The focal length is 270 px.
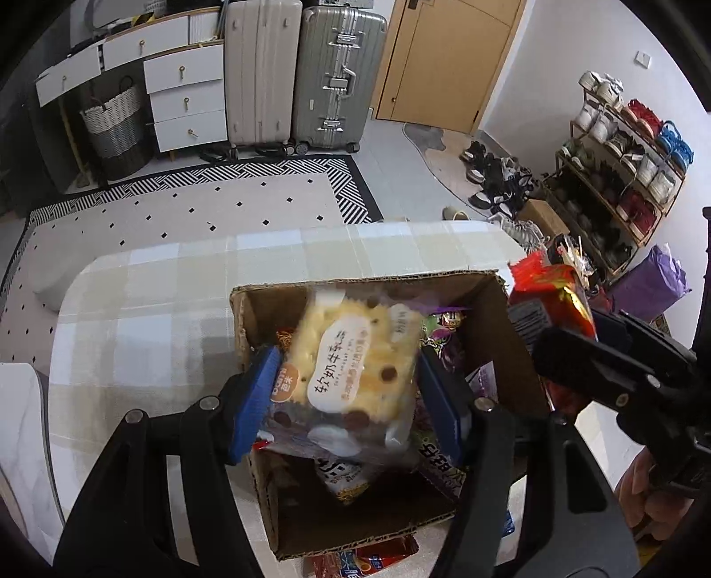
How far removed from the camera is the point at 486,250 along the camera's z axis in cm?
40.3

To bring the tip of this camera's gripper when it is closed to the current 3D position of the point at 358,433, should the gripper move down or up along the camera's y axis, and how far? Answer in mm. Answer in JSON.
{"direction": "down", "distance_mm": 22}

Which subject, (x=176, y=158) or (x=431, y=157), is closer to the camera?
(x=176, y=158)

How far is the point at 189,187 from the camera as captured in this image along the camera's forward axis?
1.123m

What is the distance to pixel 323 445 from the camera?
0.302ft

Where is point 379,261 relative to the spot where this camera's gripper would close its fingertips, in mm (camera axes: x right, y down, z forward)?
(37, -59, 220)

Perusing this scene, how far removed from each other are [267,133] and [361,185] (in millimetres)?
582

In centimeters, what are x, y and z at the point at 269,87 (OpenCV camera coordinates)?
(-38.7, -91.4, 101.9)

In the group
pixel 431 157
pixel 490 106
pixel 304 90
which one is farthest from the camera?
pixel 490 106

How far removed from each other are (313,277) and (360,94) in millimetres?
1223

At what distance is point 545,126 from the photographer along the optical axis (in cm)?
153.5

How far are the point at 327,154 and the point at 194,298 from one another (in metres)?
1.348

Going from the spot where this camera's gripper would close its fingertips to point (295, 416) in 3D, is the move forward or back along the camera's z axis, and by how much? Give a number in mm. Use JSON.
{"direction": "back", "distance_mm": 37}

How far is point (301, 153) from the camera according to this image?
4.479ft

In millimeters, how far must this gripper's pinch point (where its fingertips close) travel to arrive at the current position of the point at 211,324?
216

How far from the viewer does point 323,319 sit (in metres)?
0.119

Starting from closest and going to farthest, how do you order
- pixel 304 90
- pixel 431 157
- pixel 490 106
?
1. pixel 304 90
2. pixel 431 157
3. pixel 490 106

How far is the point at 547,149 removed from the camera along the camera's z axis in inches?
62.53

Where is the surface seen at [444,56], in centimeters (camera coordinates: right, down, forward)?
(73.8, -177.3, 151.9)

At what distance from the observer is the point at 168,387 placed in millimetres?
226

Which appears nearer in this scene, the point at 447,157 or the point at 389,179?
the point at 389,179

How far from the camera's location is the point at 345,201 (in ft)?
3.941

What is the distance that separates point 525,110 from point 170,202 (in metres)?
2.720

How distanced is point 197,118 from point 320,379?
4.908 feet

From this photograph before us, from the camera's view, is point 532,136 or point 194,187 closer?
point 194,187

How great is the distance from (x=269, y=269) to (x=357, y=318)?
0.235 m

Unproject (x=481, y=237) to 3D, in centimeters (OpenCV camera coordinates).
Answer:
(21.9, -7.3, 42.0)
